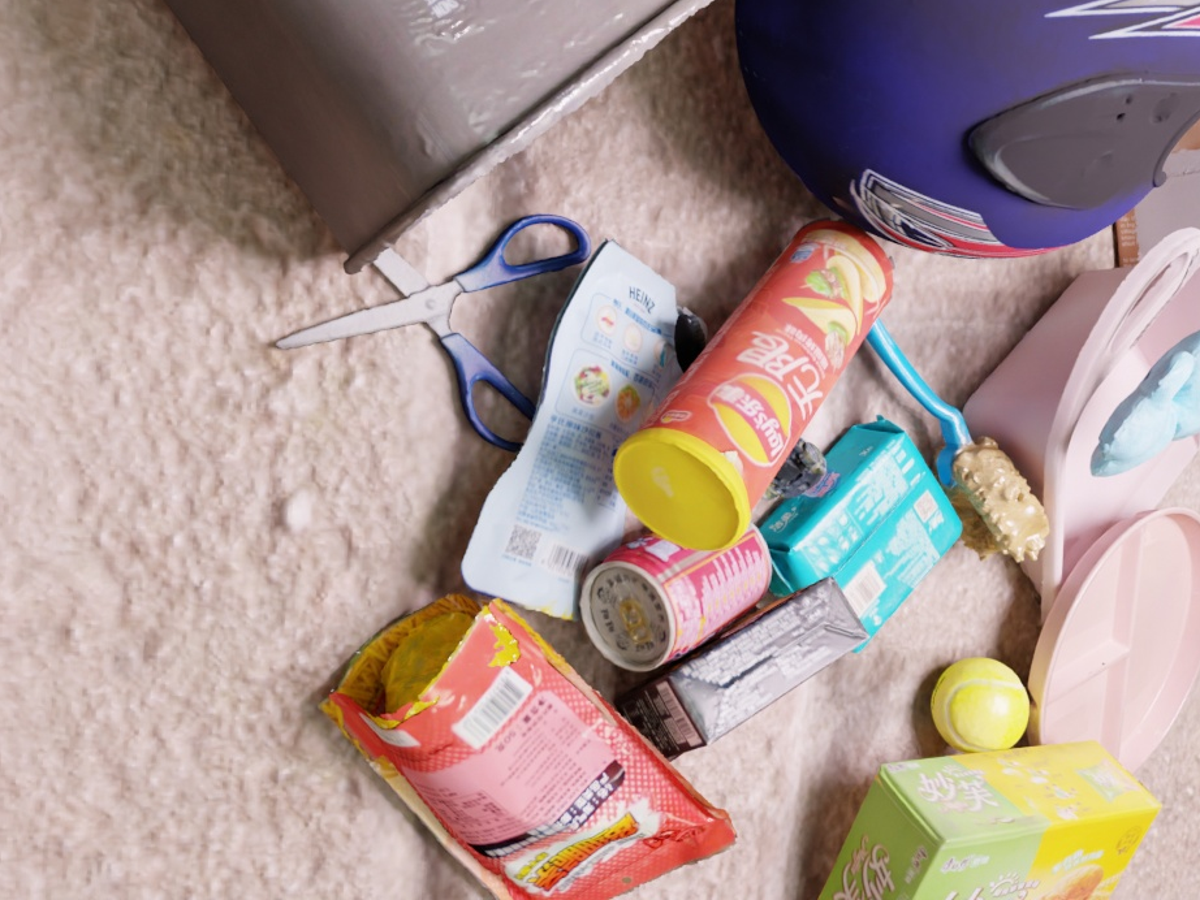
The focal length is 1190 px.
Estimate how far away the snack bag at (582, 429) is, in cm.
63.1
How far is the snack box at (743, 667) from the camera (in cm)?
67.2
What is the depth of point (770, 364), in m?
0.599
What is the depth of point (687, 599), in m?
0.610
